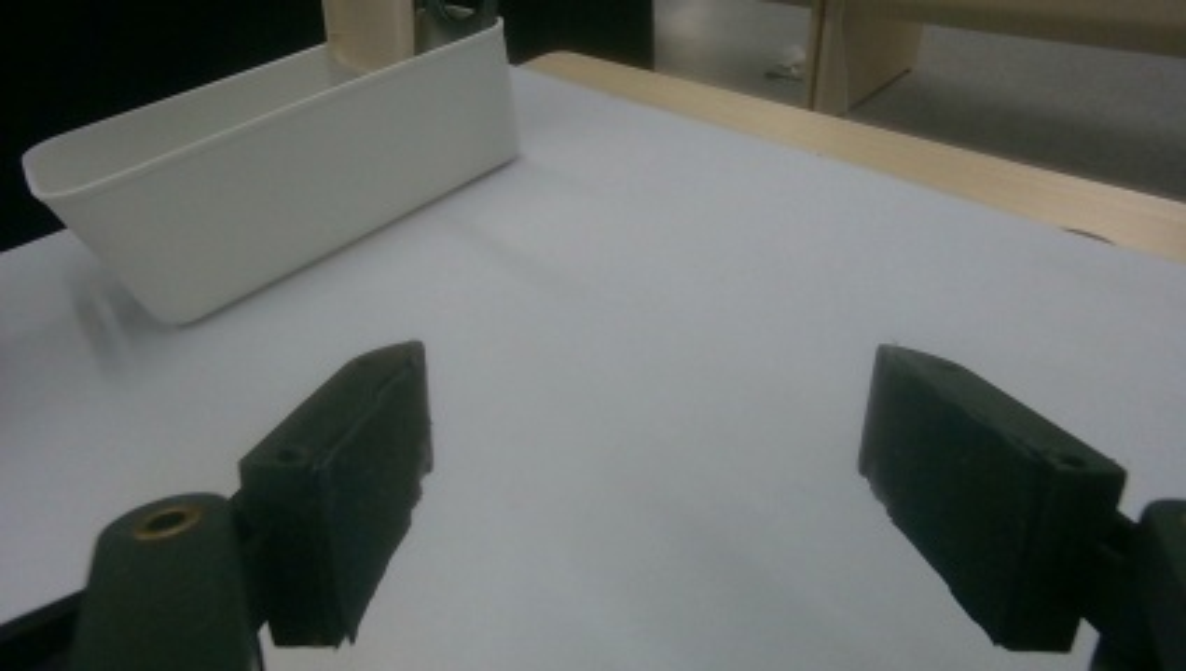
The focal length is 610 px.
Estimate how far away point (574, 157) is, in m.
0.45
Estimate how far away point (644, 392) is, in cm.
27.3
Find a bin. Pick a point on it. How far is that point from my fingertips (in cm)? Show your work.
Where the fingertips would meet: at (640, 370), depth: about 11.2 cm
Bin: at (283, 183), depth: about 34.9 cm
Ahead = object depth - fingertip depth = 34.9 - 11.2 = 23.7 cm
Right of the fingertips: about -18.7 cm
Down from the fingertips: about -9.4 cm
Distance = sqrt(ahead^2 + right^2 + down^2) = sqrt(23.7^2 + (-18.7)^2 + (-9.4)^2) = 31.6 cm
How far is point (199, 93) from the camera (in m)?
0.38
